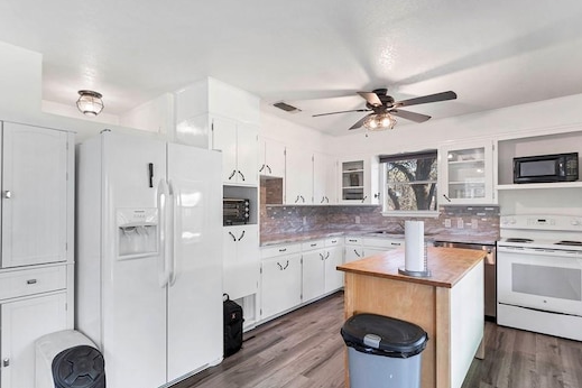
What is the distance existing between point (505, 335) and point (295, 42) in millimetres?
3445

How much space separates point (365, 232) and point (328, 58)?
122 inches

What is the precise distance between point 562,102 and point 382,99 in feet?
7.40

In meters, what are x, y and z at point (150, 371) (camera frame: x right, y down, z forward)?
(-0.98, 1.24, 2.14)

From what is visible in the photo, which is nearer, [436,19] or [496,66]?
[436,19]

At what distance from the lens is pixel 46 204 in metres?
2.04

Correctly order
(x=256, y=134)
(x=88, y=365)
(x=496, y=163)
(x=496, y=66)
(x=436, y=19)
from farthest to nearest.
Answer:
(x=496, y=163) > (x=256, y=134) > (x=496, y=66) > (x=436, y=19) > (x=88, y=365)

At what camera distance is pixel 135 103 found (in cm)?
350

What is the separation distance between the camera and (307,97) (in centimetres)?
340

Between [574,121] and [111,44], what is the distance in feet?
14.7

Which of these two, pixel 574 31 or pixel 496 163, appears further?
pixel 496 163

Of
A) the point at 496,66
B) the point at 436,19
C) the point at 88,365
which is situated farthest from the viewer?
the point at 496,66

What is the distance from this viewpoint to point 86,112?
3.15 m

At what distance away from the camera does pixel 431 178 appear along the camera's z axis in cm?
477

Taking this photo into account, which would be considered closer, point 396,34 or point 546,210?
point 396,34

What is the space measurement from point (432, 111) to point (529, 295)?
88.4 inches

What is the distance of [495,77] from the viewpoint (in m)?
3.03

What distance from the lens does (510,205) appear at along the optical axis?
4137mm

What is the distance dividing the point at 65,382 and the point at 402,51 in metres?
3.06

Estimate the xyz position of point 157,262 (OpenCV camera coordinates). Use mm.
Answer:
(-957, 492, 2206)

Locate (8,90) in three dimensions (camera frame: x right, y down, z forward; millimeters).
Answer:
(-2029, -745, 2135)

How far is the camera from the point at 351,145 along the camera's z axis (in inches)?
204

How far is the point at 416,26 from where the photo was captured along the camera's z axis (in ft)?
7.01
